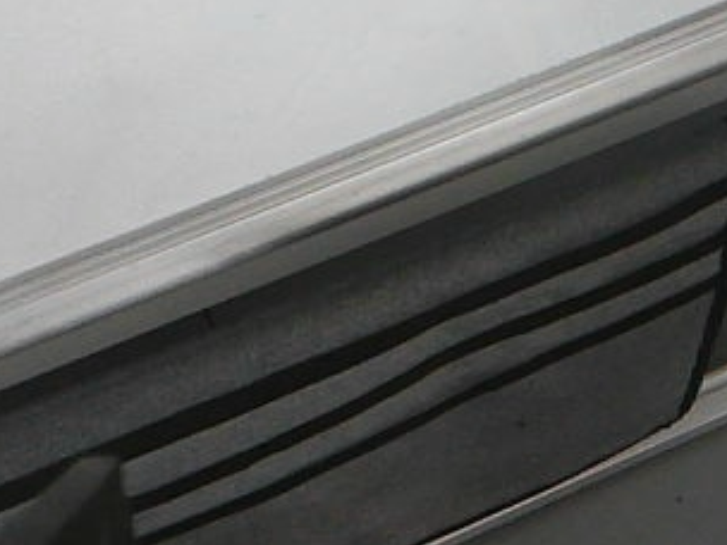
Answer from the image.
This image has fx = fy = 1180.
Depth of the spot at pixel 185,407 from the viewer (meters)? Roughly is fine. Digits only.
0.44
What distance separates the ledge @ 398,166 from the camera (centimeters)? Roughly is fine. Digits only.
33
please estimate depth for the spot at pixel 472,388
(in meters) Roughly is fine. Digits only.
0.52
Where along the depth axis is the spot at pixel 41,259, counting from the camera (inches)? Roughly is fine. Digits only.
12
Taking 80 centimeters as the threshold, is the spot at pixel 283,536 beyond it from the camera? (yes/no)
No.
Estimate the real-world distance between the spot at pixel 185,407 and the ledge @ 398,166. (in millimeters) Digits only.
158
